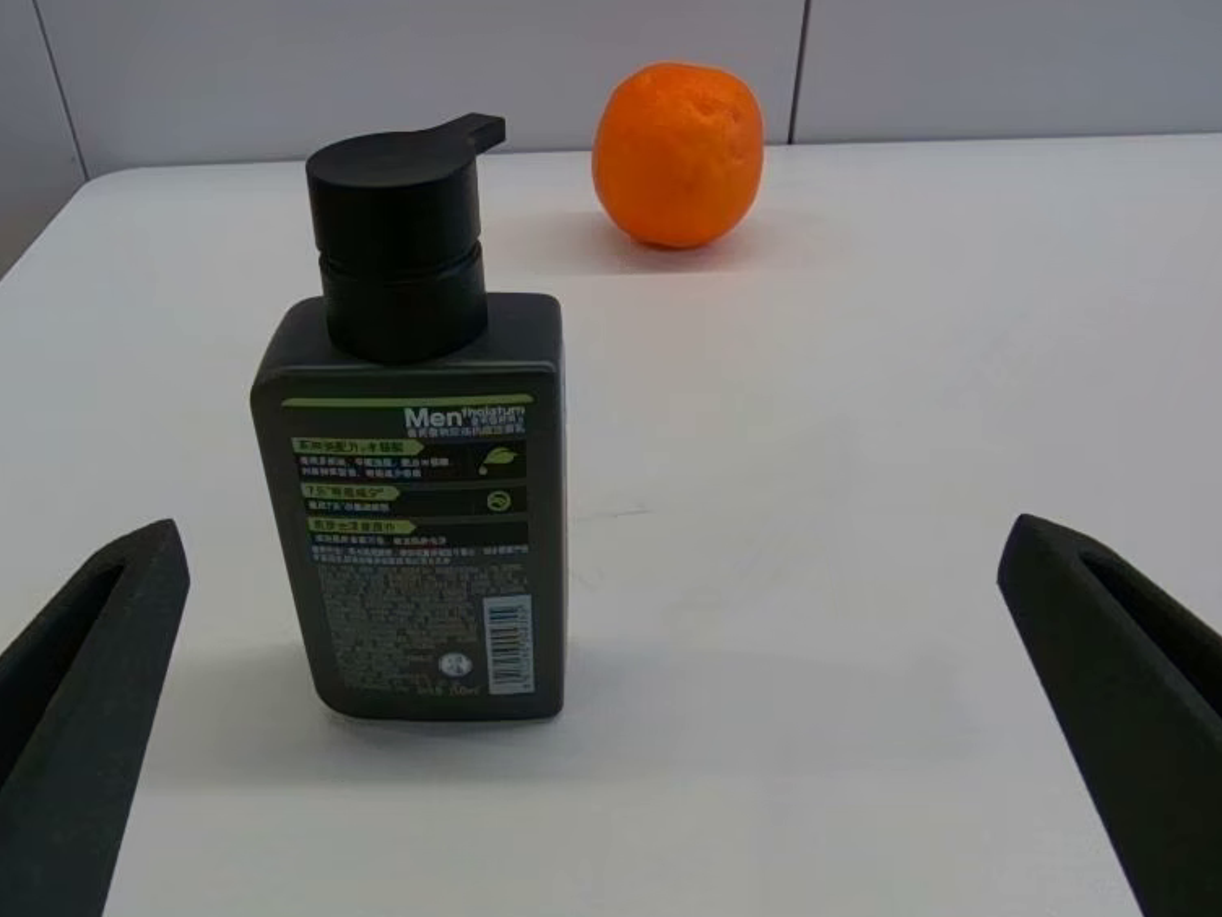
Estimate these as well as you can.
Estimate the dark pump bottle's real width, not how big it looks in the image. Give it in cm.

6.3cm.

How far should the jaws open to grab the orange, in cm?

7.3cm.

Give the depth of the dark pump bottle relative to the camera. Give it in cm.

20.7cm.

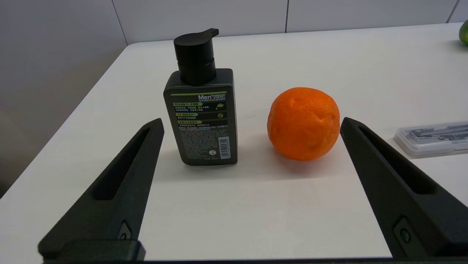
Give the depth of the dark pump bottle relative to the camera. Give it in cm.

20.7cm.

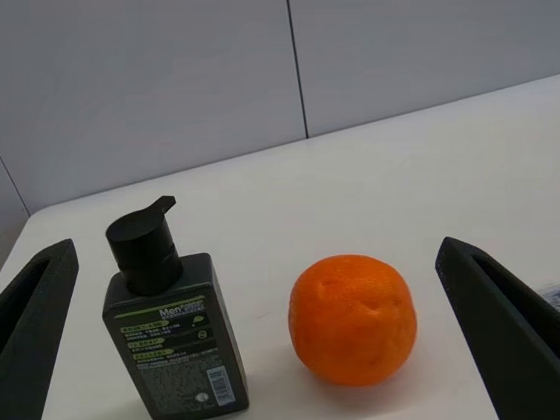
Give the depth of the orange relative to the camera. Give it in cm.

26.1cm.

